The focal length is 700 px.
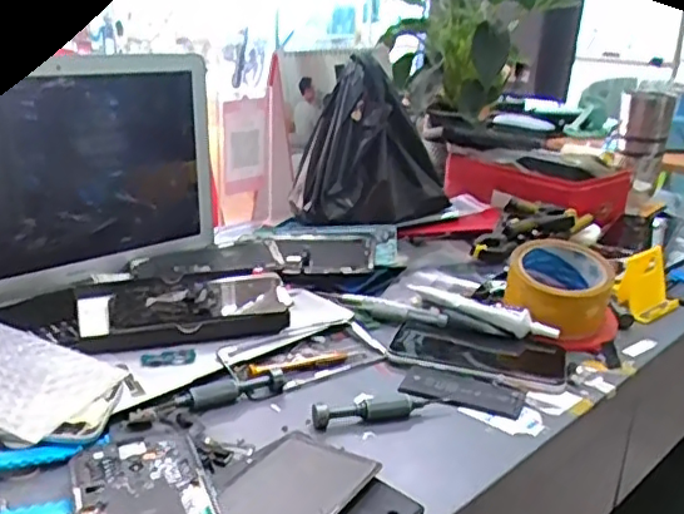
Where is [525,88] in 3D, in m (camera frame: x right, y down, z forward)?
(0.554, -0.509, 2.119)

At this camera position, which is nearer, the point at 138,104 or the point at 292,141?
the point at 292,141

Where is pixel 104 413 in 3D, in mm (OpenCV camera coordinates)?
(-163, 107, 480)

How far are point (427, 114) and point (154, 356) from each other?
0.659 metres

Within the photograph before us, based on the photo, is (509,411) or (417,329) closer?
(509,411)

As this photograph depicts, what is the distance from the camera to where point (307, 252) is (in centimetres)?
73.4

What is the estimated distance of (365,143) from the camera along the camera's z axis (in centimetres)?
82.8

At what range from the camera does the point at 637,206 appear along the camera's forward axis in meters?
1.092

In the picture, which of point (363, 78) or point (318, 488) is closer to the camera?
point (318, 488)

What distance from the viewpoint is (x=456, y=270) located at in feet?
2.606

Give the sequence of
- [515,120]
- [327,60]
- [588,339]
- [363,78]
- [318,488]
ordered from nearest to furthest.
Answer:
[318,488], [588,339], [363,78], [327,60], [515,120]

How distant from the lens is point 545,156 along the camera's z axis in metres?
0.992

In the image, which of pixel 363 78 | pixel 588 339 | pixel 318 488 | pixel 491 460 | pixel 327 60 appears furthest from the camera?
pixel 327 60

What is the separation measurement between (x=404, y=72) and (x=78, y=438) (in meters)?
0.964

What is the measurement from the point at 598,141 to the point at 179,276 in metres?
1.699

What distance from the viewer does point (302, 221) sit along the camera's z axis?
0.828 metres

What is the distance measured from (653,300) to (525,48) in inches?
57.07

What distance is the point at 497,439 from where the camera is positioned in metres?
0.509

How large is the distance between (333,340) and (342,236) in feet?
0.599

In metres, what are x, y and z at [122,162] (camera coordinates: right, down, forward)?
(-0.665, -0.286, 2.121)

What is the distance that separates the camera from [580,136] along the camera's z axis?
2.059 meters

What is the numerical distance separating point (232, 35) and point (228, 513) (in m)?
2.666

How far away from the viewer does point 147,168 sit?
2.119m
